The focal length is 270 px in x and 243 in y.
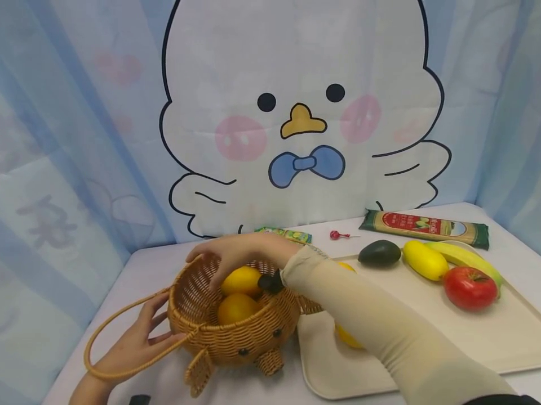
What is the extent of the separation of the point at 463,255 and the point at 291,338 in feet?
1.31

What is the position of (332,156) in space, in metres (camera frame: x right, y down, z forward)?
(0.157, -0.129, 0.681)

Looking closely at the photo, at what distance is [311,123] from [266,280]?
1.382 feet

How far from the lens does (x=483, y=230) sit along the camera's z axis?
24.86 inches

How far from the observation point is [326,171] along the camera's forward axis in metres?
0.70

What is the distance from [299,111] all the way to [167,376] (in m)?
0.63

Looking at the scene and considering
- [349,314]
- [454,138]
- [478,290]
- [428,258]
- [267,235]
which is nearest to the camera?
[349,314]

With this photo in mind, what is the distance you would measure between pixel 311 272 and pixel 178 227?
1.759 ft

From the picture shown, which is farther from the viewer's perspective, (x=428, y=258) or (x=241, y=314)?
(x=428, y=258)

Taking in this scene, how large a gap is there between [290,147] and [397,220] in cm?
35.3

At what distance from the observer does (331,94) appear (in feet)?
1.90

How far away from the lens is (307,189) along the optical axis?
0.74 m

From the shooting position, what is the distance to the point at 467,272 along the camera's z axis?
475 mm

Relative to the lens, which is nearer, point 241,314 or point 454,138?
point 241,314

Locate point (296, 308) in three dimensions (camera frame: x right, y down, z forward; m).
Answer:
(0.045, 0.200, 0.462)

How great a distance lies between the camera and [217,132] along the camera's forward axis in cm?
62.1

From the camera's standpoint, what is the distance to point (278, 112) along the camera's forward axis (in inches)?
23.73

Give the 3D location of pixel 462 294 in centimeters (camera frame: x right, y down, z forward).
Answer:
(33.8, 18.0, 45.6)

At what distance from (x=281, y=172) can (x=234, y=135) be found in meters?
0.16

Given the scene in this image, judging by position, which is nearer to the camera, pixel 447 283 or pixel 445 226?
pixel 447 283

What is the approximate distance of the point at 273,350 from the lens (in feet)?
1.40

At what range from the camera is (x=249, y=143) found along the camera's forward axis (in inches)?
24.71

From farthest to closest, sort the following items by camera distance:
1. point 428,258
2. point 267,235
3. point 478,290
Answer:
point 428,258
point 478,290
point 267,235
